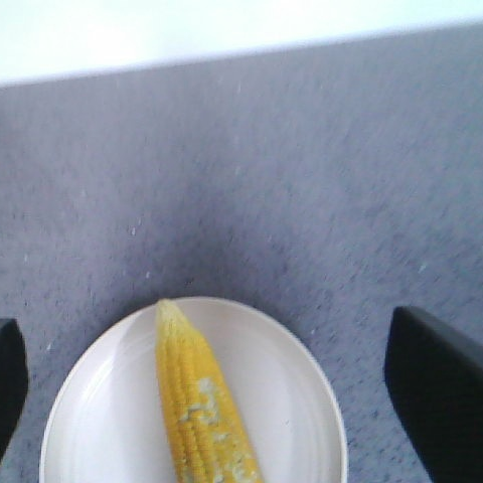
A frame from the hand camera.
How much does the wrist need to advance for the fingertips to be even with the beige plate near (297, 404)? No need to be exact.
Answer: 0.18m
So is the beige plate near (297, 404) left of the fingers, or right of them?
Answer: right
